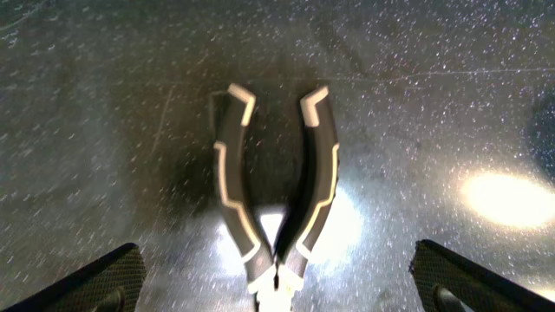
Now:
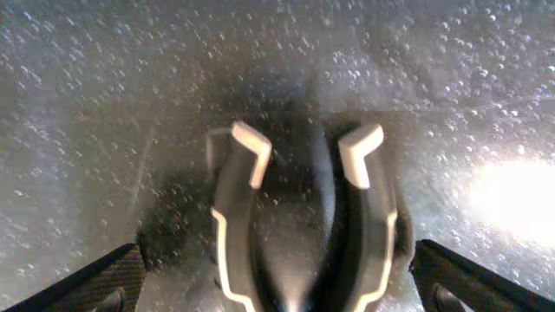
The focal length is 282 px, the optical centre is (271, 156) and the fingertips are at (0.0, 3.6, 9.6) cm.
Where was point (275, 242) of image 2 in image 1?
[258, 174]
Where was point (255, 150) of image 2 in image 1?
[245, 101]
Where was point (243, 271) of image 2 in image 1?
[238, 185]
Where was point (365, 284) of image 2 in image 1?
[319, 194]
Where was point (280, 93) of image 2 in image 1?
[260, 66]
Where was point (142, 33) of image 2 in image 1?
[165, 23]
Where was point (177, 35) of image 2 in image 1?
[189, 25]
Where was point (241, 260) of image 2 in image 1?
[235, 177]
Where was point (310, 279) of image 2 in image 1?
[282, 201]
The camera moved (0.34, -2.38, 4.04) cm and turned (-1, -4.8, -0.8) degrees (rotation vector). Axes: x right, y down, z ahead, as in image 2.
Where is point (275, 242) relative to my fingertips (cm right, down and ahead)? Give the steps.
Match in image 1: (258, 174)
Lens distortion: small
With the camera's turn undone = (258, 174) rotated by (1, 4.8, 0.8) degrees = (281, 169)
Parallax in y = 169 − 242 = -73 px
Pixels from centre = 169 − 156 = 13 px
Depth = (focal length × move down − pixels from centre × move ahead) ÷ parallax = (282 × (-2.38) − 13 × 4.04) ÷ (-73) = (-671.16 − 52.52) ÷ (-73) = -723.68 ÷ (-73) = 9.9 cm
Right of the camera = (x − centre x) × depth ÷ focal length = (275 − 271) × 9.9 ÷ 282 = 0.1 cm
Down from the camera = (y − centre y) × depth ÷ focal length = (242 − 156) × 9.9 ÷ 282 = 3.0 cm
From the fingertips = (right, down, depth) − fingertips = (0.1, 3.0, 9.9) − (0.0, 3.6, 9.6) = (0.1, -0.6, 0.3) cm
Is that point where the fingertips would close? yes
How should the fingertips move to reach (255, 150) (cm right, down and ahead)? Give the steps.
Match in image 1: (245, 101)
Lens distortion: small
With the camera's turn undone = (245, 101) rotated by (1, 4.8, 0.8) degrees = (269, 96)
Parallax in y = 96 − 150 = -54 px
Pixels from centre = 96 − 156 = -60 px
Depth = (focal length × move down − pixels from centre × move ahead) ÷ parallax = (282 × (-2.38) − (-60) × 4.04) ÷ (-54) = (-671.16 − (-242.4)) ÷ (-54) = -428.76 ÷ (-54) = 7.9 cm
Right of the camera = (x − centre x) × depth ÷ focal length = (255 − 271) × 7.9 ÷ 282 = -0.4 cm
Down from the camera = (y − centre y) × depth ÷ focal length = (150 − 156) × 7.9 ÷ 282 = -0.2 cm
From the fingertips = (right, down, depth) − fingertips = (-0.4, -0.2, 7.9) − (0.0, 3.6, 9.6) = (-0.4, -3.8, -1.7) cm
Is that point where the fingertips would close? no
